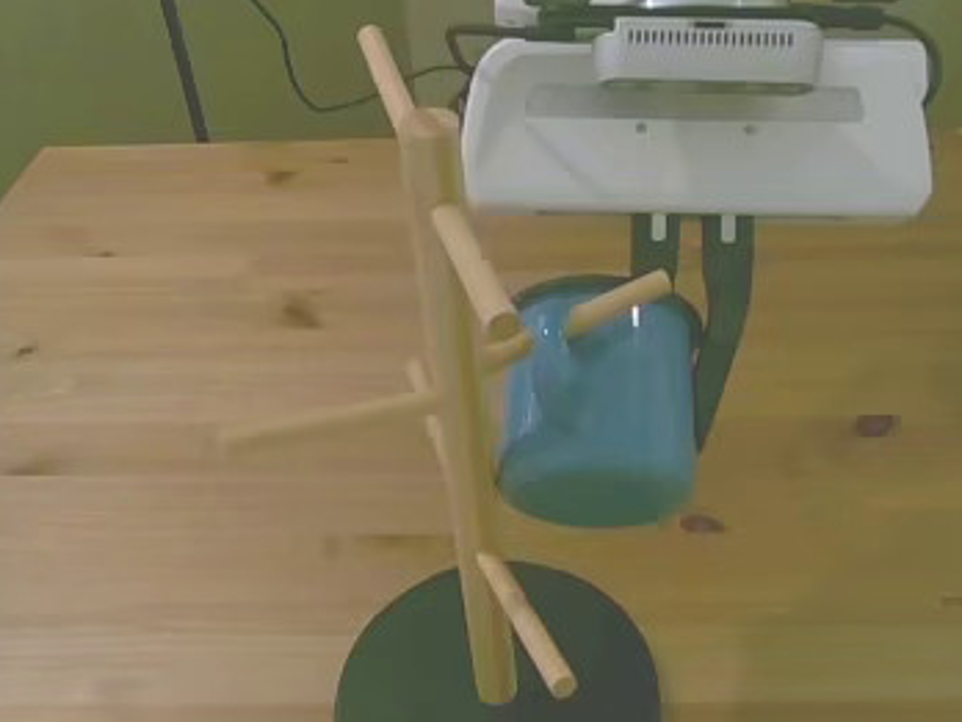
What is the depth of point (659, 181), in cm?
45.8
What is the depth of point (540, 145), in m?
0.462
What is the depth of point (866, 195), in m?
0.455
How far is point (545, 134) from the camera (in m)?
0.463
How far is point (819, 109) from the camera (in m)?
0.461
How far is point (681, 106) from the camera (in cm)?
46.3
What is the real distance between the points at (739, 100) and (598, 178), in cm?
6.9
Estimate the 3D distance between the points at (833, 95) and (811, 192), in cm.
4.4
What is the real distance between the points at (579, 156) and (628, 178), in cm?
2.3
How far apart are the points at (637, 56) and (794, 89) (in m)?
0.069
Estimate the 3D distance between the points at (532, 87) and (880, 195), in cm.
15.3
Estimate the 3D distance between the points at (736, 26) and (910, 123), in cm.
8.4
